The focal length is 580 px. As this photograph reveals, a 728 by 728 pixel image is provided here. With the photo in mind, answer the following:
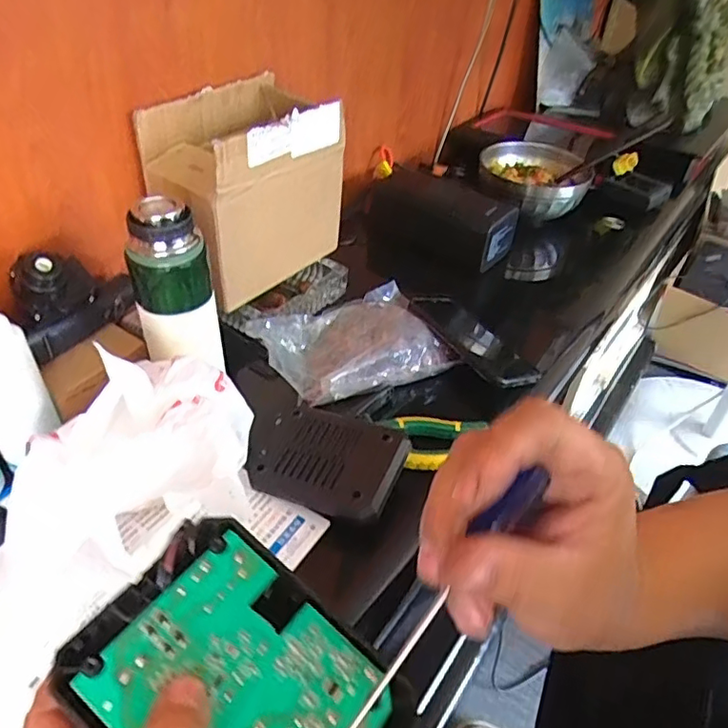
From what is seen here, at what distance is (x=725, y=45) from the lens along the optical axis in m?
1.002

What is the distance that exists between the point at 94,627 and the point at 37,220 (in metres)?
0.428

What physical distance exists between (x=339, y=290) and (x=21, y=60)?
0.390 meters

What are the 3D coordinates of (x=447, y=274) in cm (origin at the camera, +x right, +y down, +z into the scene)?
(12.5, -13.4, 87.0)

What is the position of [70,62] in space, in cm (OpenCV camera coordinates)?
(-25.2, -26.0, 49.8)

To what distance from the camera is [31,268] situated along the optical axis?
0.484 m

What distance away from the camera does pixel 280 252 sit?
2.234 feet

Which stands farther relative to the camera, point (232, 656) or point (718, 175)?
point (718, 175)

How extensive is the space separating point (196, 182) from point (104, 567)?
0.354 meters

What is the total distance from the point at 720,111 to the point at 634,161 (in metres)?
0.322

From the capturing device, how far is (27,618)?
40.3cm

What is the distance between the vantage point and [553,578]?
205 millimetres

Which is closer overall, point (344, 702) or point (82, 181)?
point (344, 702)

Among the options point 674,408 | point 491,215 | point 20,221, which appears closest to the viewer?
point 20,221

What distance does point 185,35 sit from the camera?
58.2 centimetres

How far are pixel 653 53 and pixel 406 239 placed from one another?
1.460 feet

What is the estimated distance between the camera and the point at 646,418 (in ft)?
3.556

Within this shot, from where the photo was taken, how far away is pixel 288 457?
51.7cm

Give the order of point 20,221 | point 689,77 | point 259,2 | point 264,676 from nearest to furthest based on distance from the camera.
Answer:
point 264,676 → point 20,221 → point 259,2 → point 689,77

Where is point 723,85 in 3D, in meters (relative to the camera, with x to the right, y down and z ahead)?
(0.698, -0.541, 1.122)

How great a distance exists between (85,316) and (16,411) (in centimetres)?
10.2

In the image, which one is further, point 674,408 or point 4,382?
point 674,408

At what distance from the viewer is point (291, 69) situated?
72.6 cm
